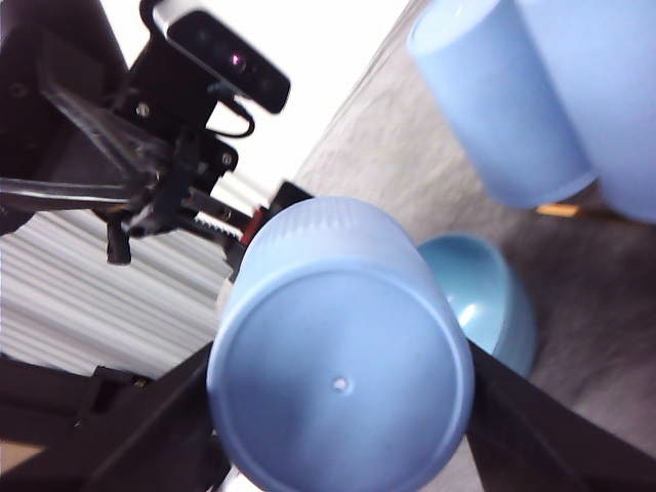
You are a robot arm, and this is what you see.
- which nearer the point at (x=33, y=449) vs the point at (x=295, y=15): point at (x=33, y=449)
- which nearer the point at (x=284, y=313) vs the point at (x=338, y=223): point at (x=284, y=313)
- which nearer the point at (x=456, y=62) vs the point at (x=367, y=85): point at (x=456, y=62)
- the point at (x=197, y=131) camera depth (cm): 24
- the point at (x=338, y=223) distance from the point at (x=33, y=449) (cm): 41
